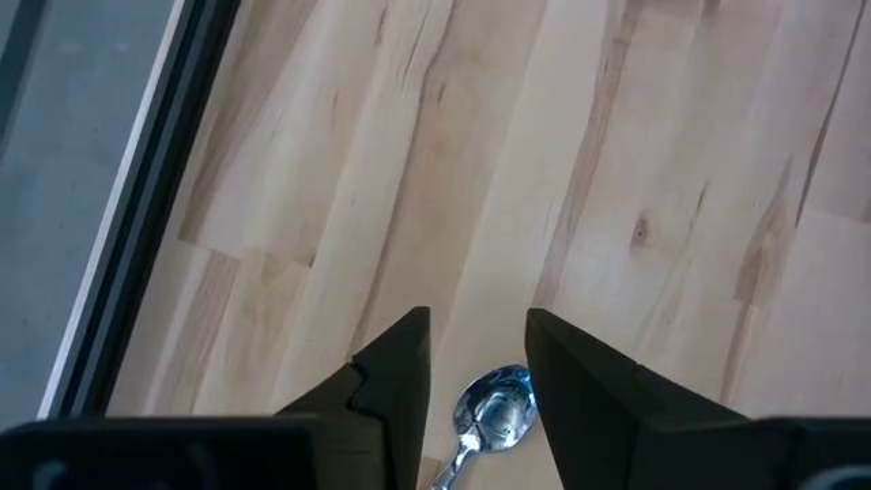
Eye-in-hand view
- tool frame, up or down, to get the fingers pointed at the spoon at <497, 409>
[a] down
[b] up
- [a] down
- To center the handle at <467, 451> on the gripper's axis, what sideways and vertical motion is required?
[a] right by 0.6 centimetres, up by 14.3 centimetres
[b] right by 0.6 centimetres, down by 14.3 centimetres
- [b] right by 0.6 centimetres, down by 14.3 centimetres
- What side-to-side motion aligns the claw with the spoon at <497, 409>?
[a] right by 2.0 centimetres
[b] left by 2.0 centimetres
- [a] right by 2.0 centimetres
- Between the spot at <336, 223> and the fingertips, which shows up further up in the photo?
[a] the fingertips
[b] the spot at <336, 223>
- [b] the spot at <336, 223>
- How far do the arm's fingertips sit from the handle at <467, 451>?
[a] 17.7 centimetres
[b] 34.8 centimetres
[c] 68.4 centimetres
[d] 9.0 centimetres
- [a] 17.7 centimetres
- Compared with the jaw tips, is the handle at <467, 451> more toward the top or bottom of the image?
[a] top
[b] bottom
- [b] bottom
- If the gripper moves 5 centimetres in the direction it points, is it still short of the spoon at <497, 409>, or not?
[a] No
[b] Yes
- [b] Yes
